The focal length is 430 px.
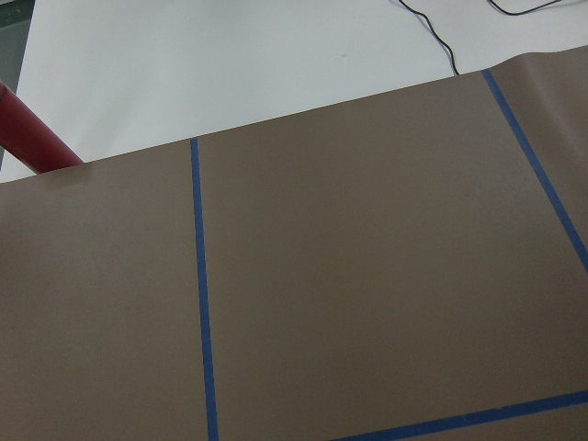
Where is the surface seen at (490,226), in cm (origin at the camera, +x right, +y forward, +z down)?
(21.4, 46.7, 0.4)

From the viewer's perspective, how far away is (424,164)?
51.4cm

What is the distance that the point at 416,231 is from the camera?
477mm

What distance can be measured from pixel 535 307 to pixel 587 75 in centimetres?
32.0

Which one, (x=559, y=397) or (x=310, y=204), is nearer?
(x=559, y=397)

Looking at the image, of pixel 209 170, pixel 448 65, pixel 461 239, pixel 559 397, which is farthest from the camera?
pixel 448 65

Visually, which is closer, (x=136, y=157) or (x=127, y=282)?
(x=127, y=282)

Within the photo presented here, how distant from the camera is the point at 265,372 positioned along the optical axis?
1.422 ft

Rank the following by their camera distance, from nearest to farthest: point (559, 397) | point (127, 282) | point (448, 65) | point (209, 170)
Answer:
point (559, 397), point (127, 282), point (209, 170), point (448, 65)

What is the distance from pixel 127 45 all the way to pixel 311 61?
389 mm

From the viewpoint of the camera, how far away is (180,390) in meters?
0.438

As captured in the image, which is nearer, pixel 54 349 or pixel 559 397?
pixel 559 397

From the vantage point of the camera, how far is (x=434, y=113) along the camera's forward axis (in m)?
0.545

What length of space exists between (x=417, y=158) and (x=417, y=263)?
13.6 cm

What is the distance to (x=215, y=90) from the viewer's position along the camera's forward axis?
77.0 centimetres

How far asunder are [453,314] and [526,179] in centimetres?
18.4

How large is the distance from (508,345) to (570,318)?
6.7 cm

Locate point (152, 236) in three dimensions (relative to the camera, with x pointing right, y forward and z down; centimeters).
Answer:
(-17.4, 52.7, 1.7)

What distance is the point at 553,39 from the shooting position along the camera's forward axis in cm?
71.1

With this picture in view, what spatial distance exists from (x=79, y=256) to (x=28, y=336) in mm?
105

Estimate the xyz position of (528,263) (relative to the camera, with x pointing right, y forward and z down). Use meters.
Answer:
(0.243, 0.442, 0.042)

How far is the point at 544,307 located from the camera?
421mm

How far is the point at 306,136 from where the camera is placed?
56.0 cm
